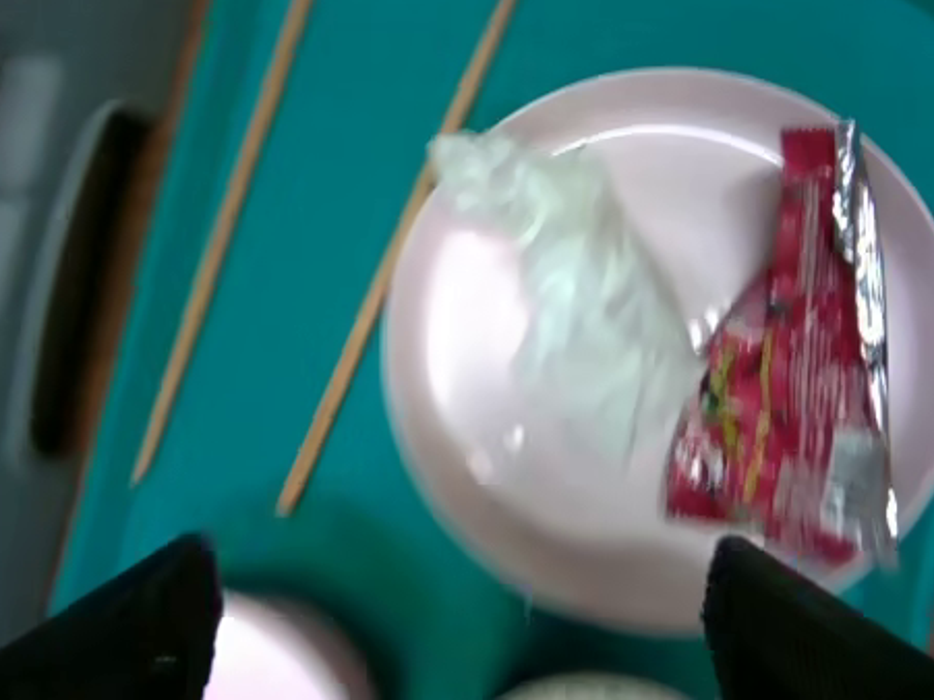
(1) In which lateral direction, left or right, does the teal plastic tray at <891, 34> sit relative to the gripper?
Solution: right
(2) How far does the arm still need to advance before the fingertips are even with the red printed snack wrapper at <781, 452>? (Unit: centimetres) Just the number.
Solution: 11.1
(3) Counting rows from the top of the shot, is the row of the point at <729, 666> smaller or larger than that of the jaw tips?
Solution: larger
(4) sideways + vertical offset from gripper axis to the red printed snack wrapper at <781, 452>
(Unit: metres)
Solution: right 0.105, then down 0.058
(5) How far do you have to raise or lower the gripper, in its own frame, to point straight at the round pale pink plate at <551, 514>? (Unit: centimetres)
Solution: down 9.1
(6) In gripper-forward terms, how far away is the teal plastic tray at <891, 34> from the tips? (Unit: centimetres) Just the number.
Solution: 19.3
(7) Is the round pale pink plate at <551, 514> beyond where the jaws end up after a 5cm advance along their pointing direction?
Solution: yes
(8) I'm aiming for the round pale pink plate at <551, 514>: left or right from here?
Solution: right
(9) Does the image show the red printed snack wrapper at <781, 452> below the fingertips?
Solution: no
